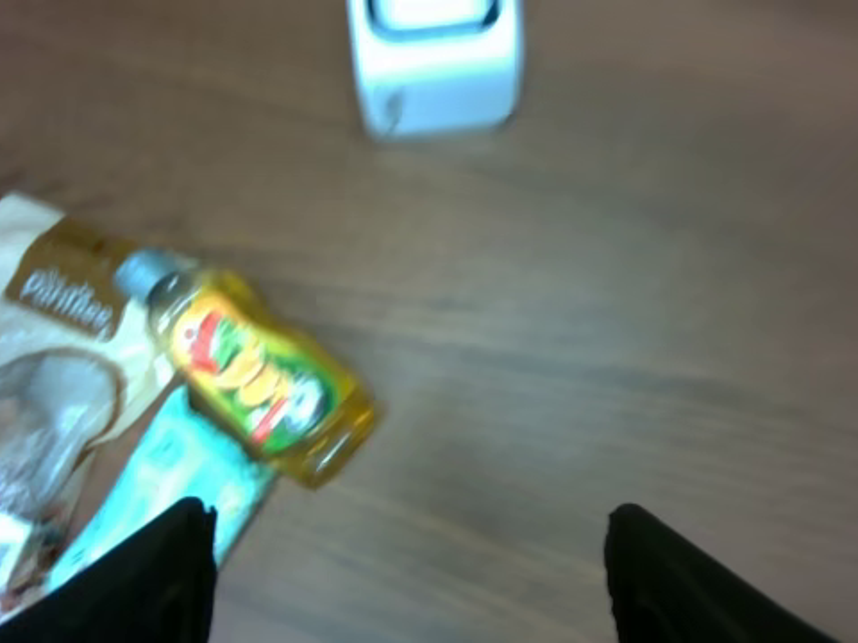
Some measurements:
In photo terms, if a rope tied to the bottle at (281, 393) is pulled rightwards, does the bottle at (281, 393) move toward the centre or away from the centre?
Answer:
Toward the centre.
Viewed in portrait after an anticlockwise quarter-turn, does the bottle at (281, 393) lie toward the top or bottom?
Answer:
Bottom.
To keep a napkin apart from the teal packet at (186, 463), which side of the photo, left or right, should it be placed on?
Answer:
Right.
